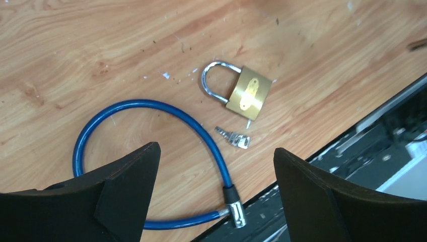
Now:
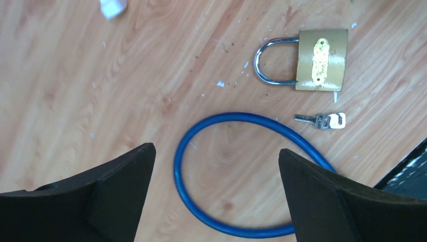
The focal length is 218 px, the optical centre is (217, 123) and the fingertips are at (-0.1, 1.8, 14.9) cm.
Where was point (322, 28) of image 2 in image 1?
[257, 72]
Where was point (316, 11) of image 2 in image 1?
[257, 59]
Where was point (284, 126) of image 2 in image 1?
[206, 132]
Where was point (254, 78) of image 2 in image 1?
[196, 84]
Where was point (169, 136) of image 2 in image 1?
[89, 102]
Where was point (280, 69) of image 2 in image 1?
[219, 87]
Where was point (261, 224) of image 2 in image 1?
[152, 216]
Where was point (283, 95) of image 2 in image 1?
[214, 107]
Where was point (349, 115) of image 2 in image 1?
[252, 141]
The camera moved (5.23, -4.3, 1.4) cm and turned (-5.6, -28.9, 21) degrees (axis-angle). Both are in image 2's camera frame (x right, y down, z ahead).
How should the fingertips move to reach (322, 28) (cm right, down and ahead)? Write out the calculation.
In image 1: (257, 72)
Lens distortion: small
With the camera's turn undone = (257, 72) rotated by (5.6, 28.9, -21) degrees = (361, -4)
Shift in x = 361 - 322 = 39 px
Pixels from centre = 361 - 217 = 144 px
Depth = (focal length * move right - pixels from centre * move ahead) / shift = (218 * 5.23 - 144 * 1.4) / 39 = (1140.14 - 201.6) / 39 = 938.54 / 39 = 24.1 cm
Right of the camera = (x - centre x) * depth / focal length = (322 - 217) * 24.1 / 218 = 11.6 cm
Down from the camera = (y - centre y) * depth / focal length = (28 - 123) * 24.1 / 218 = -10.5 cm
Offset = (right, down, depth) - fingertips = (11.6, -10.5, 24.1) - (-0.1, 1.8, 14.9) = (11.7, -12.3, 9.2) cm
Between the fingers? no
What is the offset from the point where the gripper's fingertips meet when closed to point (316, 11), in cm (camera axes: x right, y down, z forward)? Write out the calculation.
In image 1: (257, 59)
Lens distortion: small
With the camera's turn undone = (257, 59) rotated by (5.6, 28.9, -21) degrees = (355, -20)
Shift in x = 355 - 316 = 39 px
Pixels from centre = 355 - 217 = 138 px
Depth = (focal length * move right - pixels from centre * move ahead) / shift = (218 * 5.23 - 138 * 1.4) / 39 = (1140.14 - 193.2) / 39 = 946.94 / 39 = 24.3 cm
Right of the camera ~ 11.2 cm
Down from the camera ~ -12.6 cm
Offset = (right, down, depth) - fingertips = (11.2, -12.6, 24.3) - (-0.1, 1.8, 14.9) = (11.3, -14.4, 9.4) cm
Between the fingers? no
